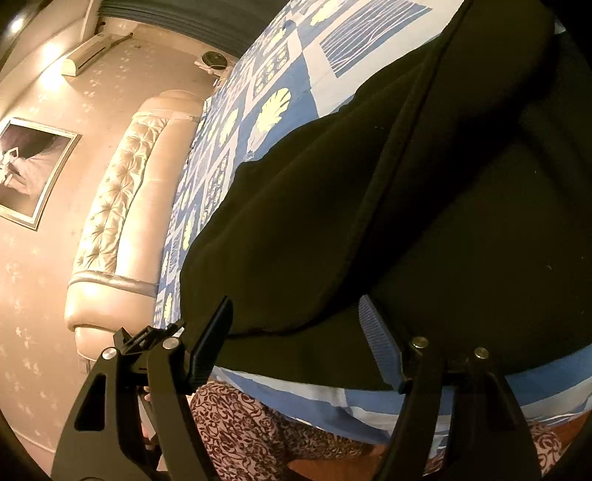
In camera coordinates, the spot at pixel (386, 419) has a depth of 9.5 centimeters.
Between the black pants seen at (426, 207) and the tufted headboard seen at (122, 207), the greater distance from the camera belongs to the tufted headboard.
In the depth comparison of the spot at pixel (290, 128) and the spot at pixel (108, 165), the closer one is the spot at pixel (290, 128).
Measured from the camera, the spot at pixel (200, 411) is 26.6 centimeters away.
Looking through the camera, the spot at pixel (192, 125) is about 140.3 centimeters away.
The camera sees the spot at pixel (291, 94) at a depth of 29.5 centimeters.
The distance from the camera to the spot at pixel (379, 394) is 10.4 centimeters.
